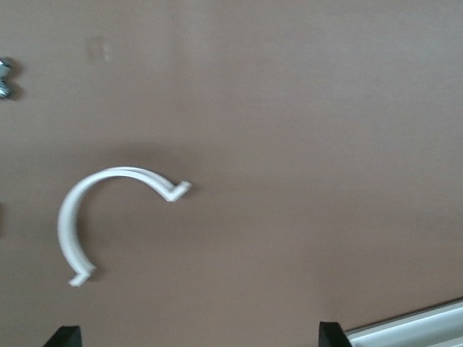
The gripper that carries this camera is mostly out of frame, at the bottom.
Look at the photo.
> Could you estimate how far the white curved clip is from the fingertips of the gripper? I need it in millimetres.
391 mm
